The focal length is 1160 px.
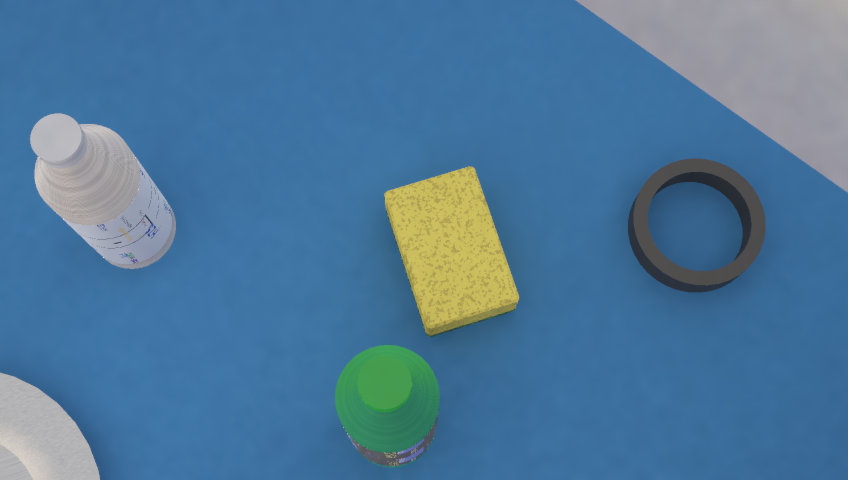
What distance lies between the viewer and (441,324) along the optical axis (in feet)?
2.674

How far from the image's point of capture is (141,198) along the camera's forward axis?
2.512 feet

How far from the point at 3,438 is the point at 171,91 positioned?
286 millimetres

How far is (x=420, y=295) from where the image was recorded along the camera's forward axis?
32.25 inches

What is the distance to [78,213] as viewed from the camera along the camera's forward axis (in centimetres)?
72.7

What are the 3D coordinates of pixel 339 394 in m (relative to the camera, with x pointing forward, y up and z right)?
(0.691, -0.092, -0.050)

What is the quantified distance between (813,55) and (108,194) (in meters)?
0.645

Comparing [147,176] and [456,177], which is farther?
[456,177]

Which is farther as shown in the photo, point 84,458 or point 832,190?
point 832,190

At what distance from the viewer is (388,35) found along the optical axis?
0.911 meters

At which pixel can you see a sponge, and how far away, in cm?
(451, 251), 82.8 cm

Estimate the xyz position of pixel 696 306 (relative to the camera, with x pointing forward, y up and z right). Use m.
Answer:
(0.855, -0.049, 0.201)

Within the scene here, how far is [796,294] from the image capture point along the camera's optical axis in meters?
0.858

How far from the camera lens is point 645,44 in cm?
122.7

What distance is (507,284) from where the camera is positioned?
0.821 metres

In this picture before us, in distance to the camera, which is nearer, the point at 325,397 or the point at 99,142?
the point at 99,142

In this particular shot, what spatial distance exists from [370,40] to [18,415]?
38.4 cm

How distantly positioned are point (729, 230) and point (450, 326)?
226mm
